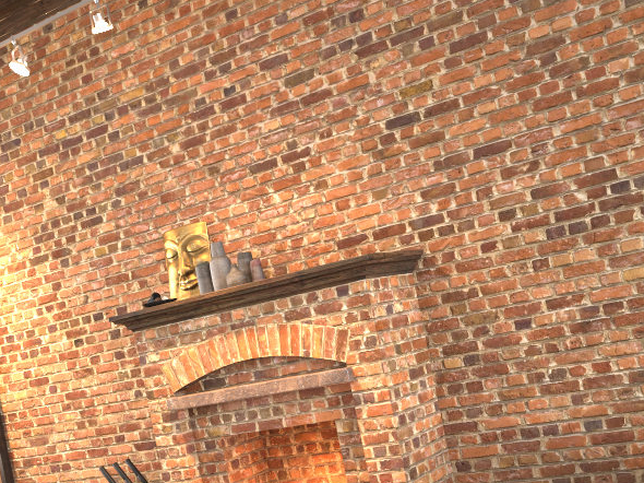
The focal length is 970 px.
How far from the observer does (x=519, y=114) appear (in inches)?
212

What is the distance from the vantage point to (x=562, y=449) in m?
5.29

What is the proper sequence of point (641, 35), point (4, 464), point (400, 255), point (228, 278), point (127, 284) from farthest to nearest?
point (4, 464)
point (127, 284)
point (228, 278)
point (400, 255)
point (641, 35)

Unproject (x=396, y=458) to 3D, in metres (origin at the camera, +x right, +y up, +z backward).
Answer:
(0.41, -1.19, -5.25)

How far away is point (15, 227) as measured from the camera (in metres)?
7.69

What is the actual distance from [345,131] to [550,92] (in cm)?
131

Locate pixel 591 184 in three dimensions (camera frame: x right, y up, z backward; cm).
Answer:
(144, 30, -517)

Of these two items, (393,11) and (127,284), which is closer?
(393,11)

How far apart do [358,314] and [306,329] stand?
369 millimetres

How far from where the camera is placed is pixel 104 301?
7201mm

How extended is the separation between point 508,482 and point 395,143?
2095 millimetres

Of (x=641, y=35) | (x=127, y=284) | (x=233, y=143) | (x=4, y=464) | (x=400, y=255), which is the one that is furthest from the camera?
(x=4, y=464)

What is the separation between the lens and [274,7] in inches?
247

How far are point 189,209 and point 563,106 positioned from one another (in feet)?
8.85

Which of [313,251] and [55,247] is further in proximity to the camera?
[55,247]

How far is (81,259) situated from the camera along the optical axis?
288 inches

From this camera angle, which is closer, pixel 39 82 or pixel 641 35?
pixel 641 35

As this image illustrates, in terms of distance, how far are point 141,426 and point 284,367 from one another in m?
1.79

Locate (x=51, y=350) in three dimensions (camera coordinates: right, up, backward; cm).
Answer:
(-209, -85, -754)

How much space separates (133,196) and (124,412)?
1.59 metres

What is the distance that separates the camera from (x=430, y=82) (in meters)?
5.68

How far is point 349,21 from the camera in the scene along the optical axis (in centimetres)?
596

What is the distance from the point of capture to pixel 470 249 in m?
5.56
